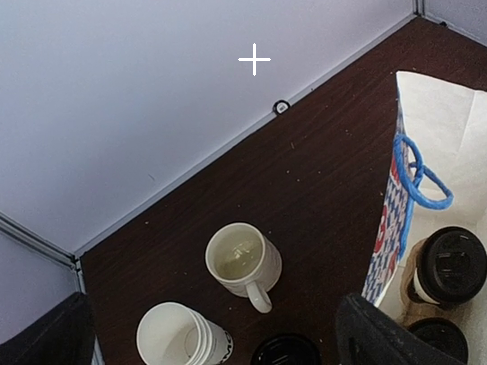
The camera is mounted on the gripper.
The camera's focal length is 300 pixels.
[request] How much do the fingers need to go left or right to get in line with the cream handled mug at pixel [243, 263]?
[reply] right: 4.5 cm
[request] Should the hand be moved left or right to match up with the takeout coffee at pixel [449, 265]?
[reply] right
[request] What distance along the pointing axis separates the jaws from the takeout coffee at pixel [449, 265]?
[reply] 10.9 cm
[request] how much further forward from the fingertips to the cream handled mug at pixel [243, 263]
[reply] 29.8 cm
